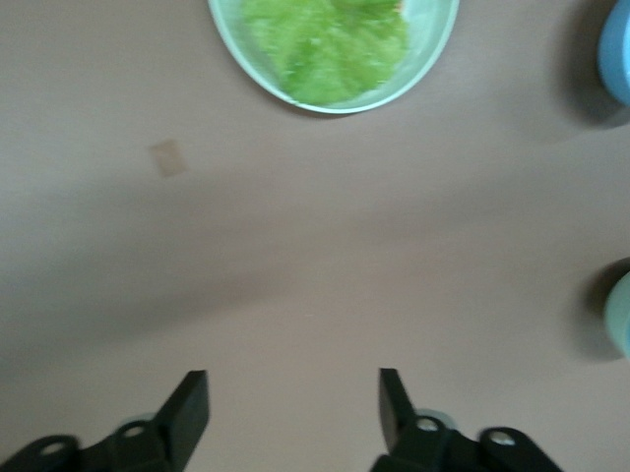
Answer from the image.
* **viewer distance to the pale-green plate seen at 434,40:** 32.0 centimetres.
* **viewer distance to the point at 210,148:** 33.6 centimetres.
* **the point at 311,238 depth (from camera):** 37.3 centimetres.
